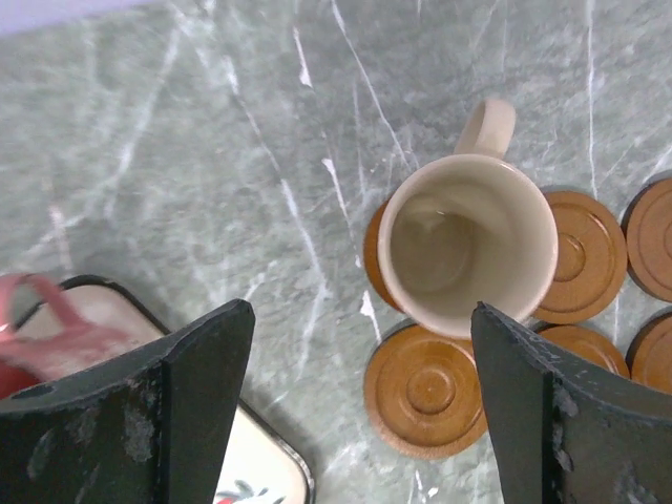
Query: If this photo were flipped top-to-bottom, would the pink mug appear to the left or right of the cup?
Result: Left.
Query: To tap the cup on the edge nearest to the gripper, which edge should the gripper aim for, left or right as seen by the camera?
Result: Left.
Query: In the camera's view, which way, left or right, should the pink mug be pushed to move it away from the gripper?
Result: Left.
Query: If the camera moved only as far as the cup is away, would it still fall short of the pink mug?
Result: No.
